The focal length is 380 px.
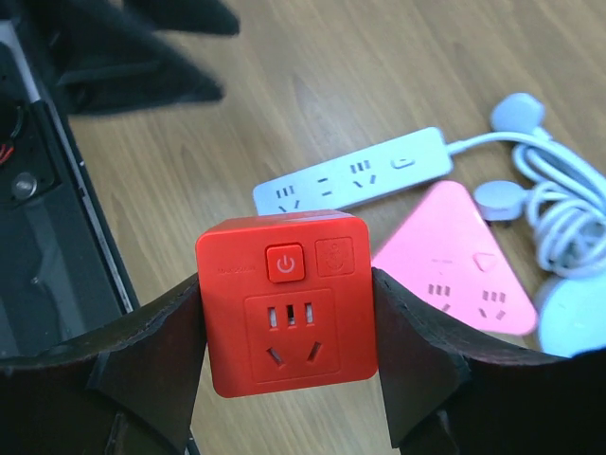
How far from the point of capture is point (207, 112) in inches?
15.42

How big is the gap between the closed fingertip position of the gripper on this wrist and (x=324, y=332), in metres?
0.028

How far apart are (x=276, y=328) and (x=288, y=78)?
1.031 ft

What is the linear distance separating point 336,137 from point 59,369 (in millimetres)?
334

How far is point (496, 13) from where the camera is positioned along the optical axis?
0.350 m

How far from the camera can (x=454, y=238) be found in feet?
0.960

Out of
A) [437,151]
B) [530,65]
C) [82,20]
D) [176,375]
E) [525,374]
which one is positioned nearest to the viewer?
[525,374]

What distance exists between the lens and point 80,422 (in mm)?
61

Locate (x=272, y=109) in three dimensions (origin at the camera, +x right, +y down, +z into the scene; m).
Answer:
(-0.033, -0.122, 0.379)

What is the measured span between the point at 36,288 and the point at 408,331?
17.41 inches

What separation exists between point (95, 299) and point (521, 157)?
1.412 feet

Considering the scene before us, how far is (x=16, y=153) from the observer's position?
0.421 m

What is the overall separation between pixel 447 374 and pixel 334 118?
327mm

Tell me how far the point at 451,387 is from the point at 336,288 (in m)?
0.064

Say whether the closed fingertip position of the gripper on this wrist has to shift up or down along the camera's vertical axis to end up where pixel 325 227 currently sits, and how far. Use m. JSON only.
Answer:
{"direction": "up", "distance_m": 0.020}

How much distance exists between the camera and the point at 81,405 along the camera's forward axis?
0.061 metres

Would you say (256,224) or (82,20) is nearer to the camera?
(256,224)

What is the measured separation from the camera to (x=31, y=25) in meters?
0.166

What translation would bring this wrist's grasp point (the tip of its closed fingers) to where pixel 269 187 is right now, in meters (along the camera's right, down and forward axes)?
(-0.027, -0.058, 0.193)

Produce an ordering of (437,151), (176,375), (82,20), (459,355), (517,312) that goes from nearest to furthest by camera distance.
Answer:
(459,355) → (176,375) → (82,20) → (517,312) → (437,151)

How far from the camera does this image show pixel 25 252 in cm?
40.8

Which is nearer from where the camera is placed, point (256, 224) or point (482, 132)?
point (256, 224)

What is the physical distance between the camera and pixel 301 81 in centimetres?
37.7

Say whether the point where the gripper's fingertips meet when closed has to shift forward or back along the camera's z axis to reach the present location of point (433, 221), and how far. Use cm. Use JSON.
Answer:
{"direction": "forward", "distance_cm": 14.6}

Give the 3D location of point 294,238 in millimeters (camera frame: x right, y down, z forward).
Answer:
(-3, 3, 127)

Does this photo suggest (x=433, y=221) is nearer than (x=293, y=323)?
No

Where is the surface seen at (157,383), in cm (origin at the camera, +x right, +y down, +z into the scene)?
(-3.6, 3.8, 9.1)
